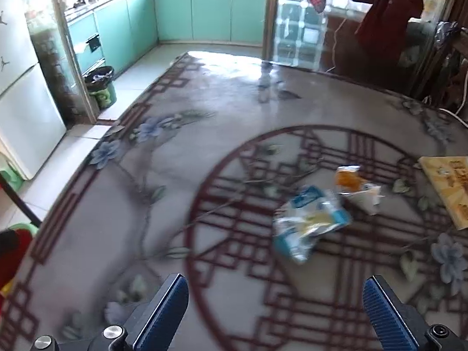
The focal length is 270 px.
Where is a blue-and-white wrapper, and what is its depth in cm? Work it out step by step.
Location: (310, 222)
Endpoints: (276, 248), (337, 195)
Size in the image = √((337 − 276)² + (248 − 195)²) = 81 px
Actual size ≈ 10.2 cm
Depth = focal length × actual size ÷ size in the image = 270 × 10.2 ÷ 81 = 34.0 cm
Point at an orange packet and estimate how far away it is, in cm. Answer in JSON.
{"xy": [347, 178], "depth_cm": 35.5}
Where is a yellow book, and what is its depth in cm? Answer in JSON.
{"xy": [457, 191], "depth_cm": 39.4}
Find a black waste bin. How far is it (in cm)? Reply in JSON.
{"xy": [101, 85], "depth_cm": 149.5}
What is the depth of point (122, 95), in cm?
175.4
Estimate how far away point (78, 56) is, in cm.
135.1
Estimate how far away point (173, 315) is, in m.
0.095
